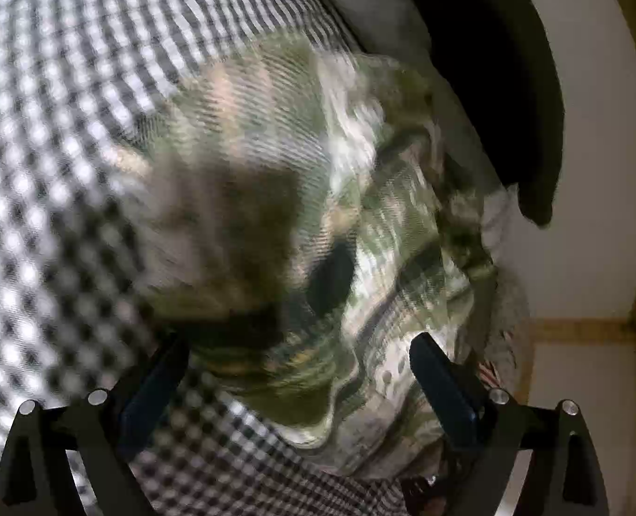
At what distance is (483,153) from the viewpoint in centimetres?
37.1

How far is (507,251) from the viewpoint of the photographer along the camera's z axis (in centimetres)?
112.5

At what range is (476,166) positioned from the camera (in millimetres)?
373

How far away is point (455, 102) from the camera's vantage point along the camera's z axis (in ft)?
1.079

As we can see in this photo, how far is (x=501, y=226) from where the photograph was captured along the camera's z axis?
1.440ft

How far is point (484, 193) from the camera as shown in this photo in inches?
15.47

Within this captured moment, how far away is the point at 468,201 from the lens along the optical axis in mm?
371
